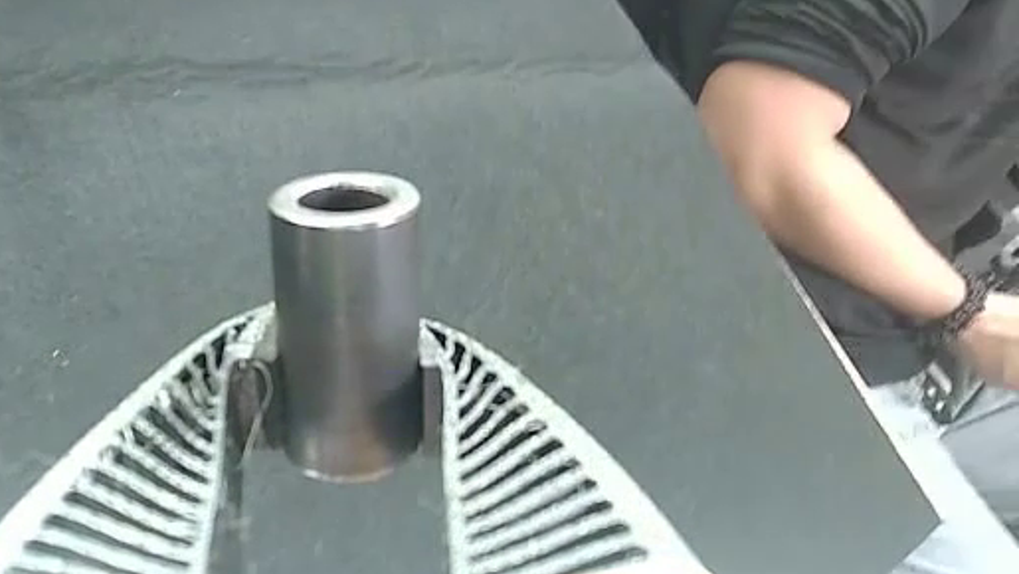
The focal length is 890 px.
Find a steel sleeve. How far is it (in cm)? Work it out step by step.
Position in the image: (341, 319)
Endpoints: (343, 172), (347, 479)
Size in the image = sqrt((347 - 343)^2 + (479 - 172)^2) = 307 px
True size ≈ 4.3 cm
Depth = focal length * true size / size in the image = 890 * 4.3 / 307 = 12.5 cm
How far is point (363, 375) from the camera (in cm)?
11.9
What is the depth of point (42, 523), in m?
0.089
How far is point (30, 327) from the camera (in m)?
0.274
